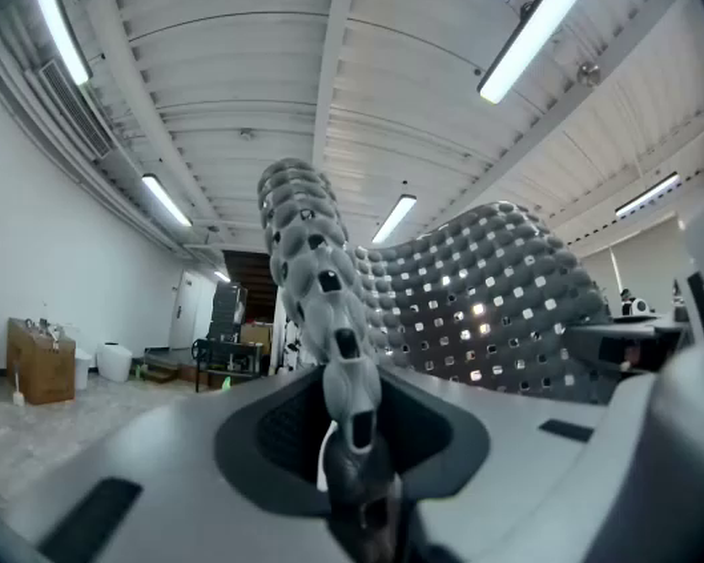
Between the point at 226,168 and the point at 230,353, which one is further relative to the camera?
the point at 230,353

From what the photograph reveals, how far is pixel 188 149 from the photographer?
1.351 metres

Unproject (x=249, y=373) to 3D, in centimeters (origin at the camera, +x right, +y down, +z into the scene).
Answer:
(-141.2, 129.2, 249.6)

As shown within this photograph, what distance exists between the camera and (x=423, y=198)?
7.131 feet

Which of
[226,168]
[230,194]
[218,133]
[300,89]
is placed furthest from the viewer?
[230,194]

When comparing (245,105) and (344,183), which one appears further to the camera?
(344,183)

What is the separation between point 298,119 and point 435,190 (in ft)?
5.210

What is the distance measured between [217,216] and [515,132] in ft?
11.427

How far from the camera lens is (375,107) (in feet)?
3.849

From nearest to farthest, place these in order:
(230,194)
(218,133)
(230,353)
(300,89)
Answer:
(300,89)
(218,133)
(230,194)
(230,353)

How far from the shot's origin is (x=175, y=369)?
2.265 m

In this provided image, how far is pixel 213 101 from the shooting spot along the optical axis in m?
0.987

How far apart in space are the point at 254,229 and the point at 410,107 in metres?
2.514

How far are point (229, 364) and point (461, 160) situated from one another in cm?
370.2

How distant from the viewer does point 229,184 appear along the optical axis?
6.145 feet

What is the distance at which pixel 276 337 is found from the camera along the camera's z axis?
2932 millimetres

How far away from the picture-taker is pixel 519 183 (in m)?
1.691

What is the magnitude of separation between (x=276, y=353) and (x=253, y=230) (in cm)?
188.0

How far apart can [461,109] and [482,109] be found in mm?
178

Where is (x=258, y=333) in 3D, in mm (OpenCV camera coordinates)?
(-1394, 794, 2825)

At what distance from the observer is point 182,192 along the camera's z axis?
171.2 centimetres

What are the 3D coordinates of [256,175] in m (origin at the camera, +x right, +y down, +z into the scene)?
(-0.994, -1.093, 1.790)

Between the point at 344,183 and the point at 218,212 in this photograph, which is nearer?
the point at 344,183
